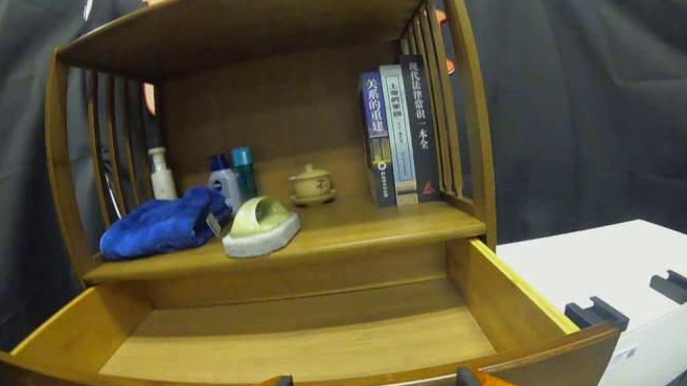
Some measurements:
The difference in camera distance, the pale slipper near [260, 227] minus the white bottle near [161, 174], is -10.0 in.
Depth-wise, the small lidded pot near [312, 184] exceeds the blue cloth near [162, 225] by 8.4 in.
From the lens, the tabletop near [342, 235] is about 16.2 in away.
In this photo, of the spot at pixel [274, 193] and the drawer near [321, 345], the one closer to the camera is the drawer near [321, 345].
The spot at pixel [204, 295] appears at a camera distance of 20.1 in.
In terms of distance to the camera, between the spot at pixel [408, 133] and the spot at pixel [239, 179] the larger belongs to the spot at pixel [239, 179].
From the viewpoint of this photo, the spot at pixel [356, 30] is 24.3 in away.
